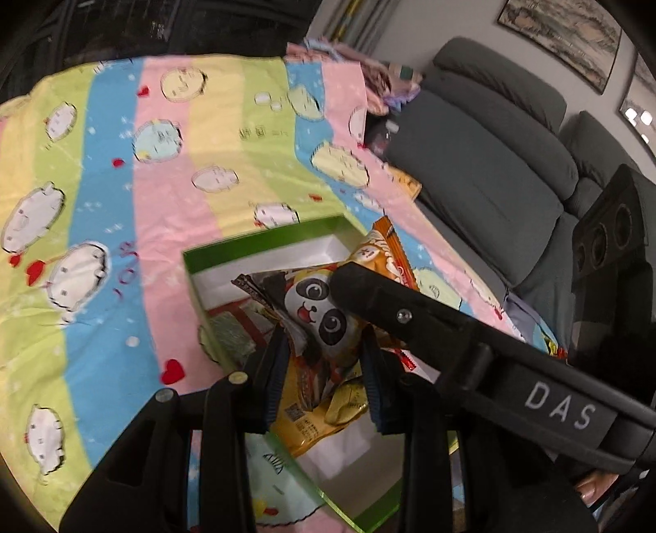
Camera-to-point [212, 303] range?

About 24.4 centimeters.

Please compare point [445, 238] and point [392, 291] and say which is nearer to the camera.

Point [392, 291].

Find the difference in distance from the camera, point [471, 96] versus point [177, 388].

About 44.8 centimeters.

Where along the depth axis is point [139, 171], counting from the camera?

About 33.0 centimeters.

What's the distance from my viewpoint to point [444, 167]?

About 60.9 centimeters.

